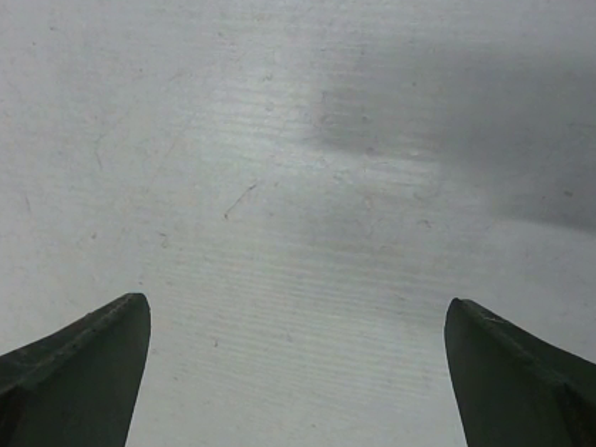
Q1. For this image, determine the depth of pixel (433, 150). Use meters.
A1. around 0.173 meters

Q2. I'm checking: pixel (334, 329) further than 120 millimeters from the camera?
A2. yes

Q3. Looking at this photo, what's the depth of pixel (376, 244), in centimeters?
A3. around 19.7 centimeters

